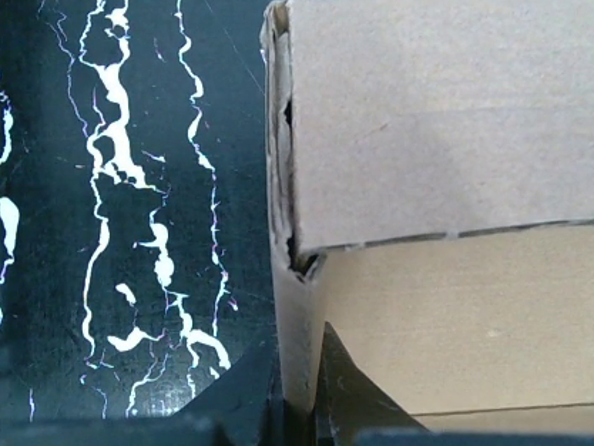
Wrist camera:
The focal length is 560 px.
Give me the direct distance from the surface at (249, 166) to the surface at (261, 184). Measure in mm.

roughly 10 millimeters

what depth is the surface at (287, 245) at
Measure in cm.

The depth is 7.4 centimeters.

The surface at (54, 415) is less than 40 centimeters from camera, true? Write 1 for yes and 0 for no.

1

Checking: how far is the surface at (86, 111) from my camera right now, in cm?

26.4 centimeters, roughly.

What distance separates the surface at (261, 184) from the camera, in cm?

Depth: 25.3 centimeters.

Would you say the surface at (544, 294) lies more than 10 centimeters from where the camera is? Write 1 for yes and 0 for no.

1

